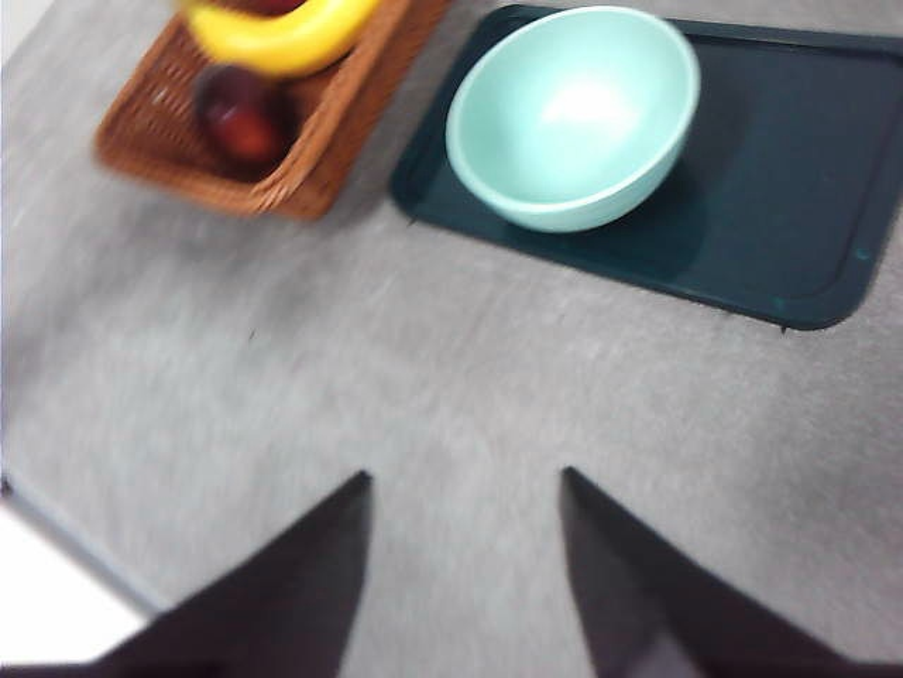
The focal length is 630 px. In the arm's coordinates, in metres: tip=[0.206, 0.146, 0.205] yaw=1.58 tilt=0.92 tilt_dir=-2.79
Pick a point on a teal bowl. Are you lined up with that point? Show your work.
Teal bowl: at (573, 113)
Where the gripper would land, going straight down: (634, 588)
Gap right in the picture ≈ -0.001 m
Gap up in the picture ≈ 0.254 m
Picture right, in the arm's axes = (cos(yaw), sin(yaw)) = (cos(1.58), sin(1.58)) = (-0.009, 1.000)
Picture up, in the arm's axes = (-sin(yaw), cos(yaw)) = (-1.000, -0.009)
Move = gap right * picture right + gap up * picture up = -0.001 * (-0.009, 1.000) + 0.254 * (-1.000, -0.009) = (-0.254, -0.003) m
Target = tip + move = (0.206, 0.146) + (-0.254, -0.003) = (-0.048, 0.143) m
Length of the move = sqrt((-0.254)^2 + (-0.003)^2) = 0.254 m
Lined up (within 0.02 m)? 0.254 >= 0.02, so no
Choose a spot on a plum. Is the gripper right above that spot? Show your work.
Plum: at (244, 116)
Where the gripper would land, going straight down: (634, 588)
Gap right in the picture ≈ -0.197 m
Gap up in the picture ≈ 0.279 m
Picture right, in the arm's axes = (cos(yaw), sin(yaw)) = (cos(1.58), sin(1.58)) = (-0.009, 1.000)
Picture up, in the arm's axes = (-sin(yaw), cos(yaw)) = (-1.000, -0.009)
Move = gap right * picture right + gap up * picture up = -0.197 * (-0.009, 1.000) + 0.279 * (-1.000, -0.009) = (-0.277, -0.200) m
Target = tip + move = (0.206, 0.146) + (-0.277, -0.200) = (-0.071, -0.054) m
Length of the move = sqrt((-0.277)^2 + (-0.200)^2) = 0.342 m
Lined up (within 0.02 m)? 0.342 >= 0.02, so no
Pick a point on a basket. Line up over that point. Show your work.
Basket: at (304, 156)
Where the gripper would land, going straight down: (634, 588)
Gap right in the picture ≈ -0.144 m
Gap up in the picture ≈ 0.225 m
Picture right, in the arm's axes = (cos(yaw), sin(yaw)) = (cos(1.58), sin(1.58)) = (-0.009, 1.000)
Picture up, in the arm's axes = (-sin(yaw), cos(yaw)) = (-1.000, -0.009)
Move = gap right * picture right + gap up * picture up = -0.144 * (-0.009, 1.000) + 0.225 * (-1.000, -0.009) = (-0.224, -0.146) m
Target = tip + move = (0.206, 0.146) + (-0.224, -0.146) = (-0.018, 0.000) m
Length of the move = sqrt((-0.224)^2 + (-0.146)^2) = 0.267 m
Lined up already (within 0.02 m)? 0.267 >= 0.02, so no
